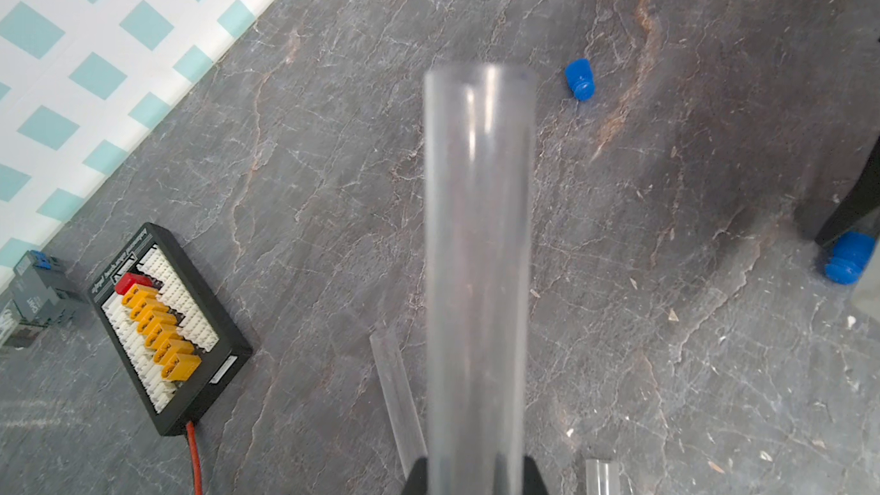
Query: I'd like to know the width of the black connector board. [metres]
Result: 0.074 metres
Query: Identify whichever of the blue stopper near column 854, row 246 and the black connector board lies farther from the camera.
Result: the black connector board
